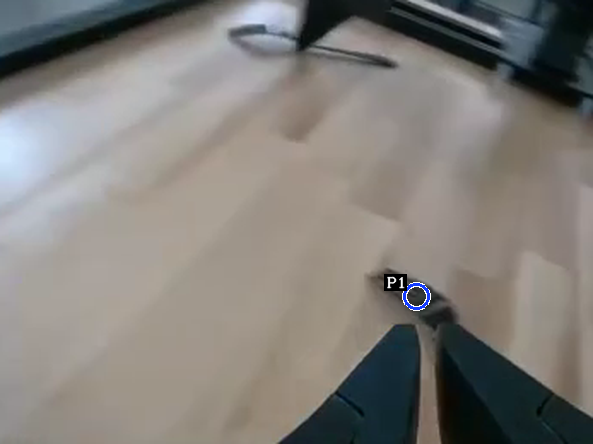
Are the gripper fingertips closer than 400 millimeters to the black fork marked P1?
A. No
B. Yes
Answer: B
